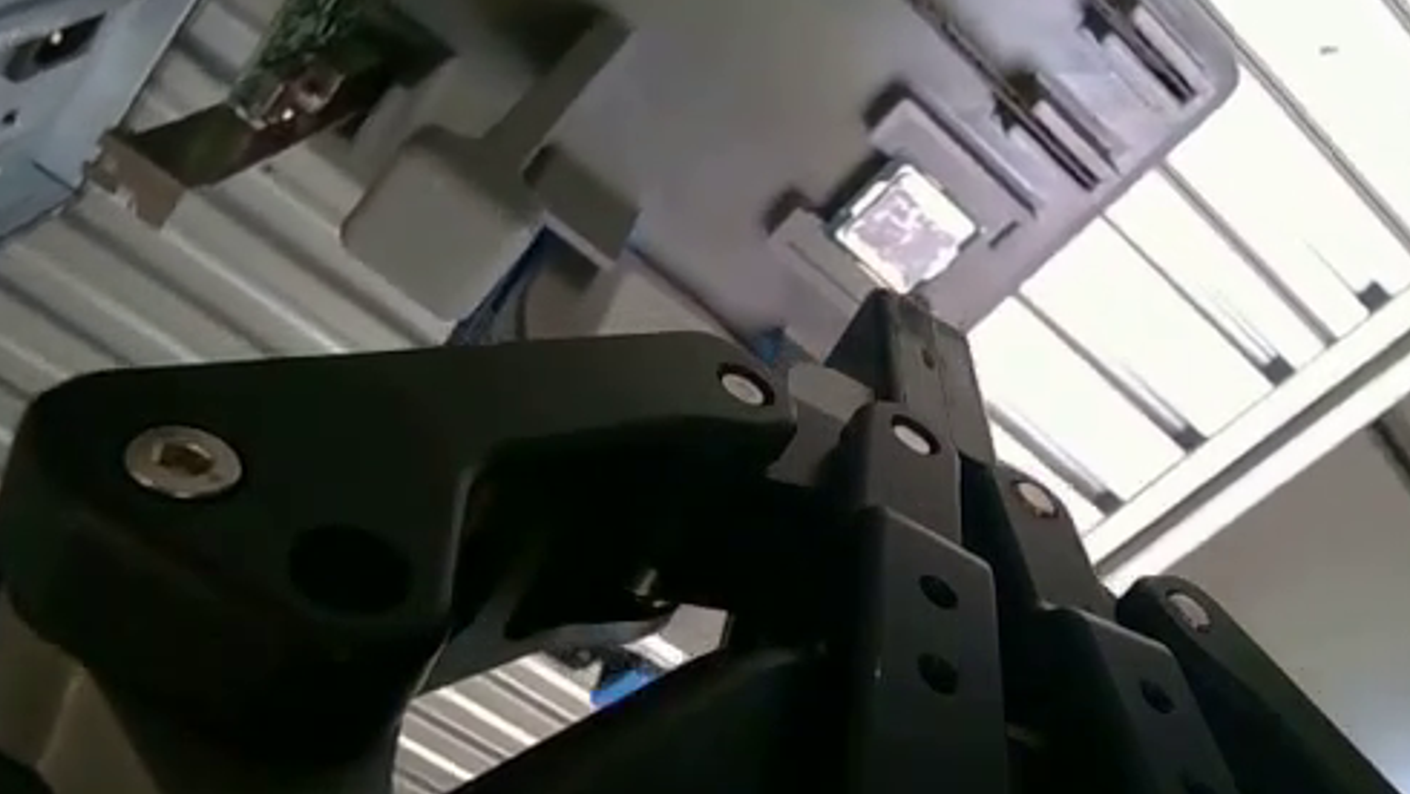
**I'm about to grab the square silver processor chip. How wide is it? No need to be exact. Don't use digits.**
Four centimetres

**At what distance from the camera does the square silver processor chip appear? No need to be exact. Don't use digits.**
Thirty-five centimetres

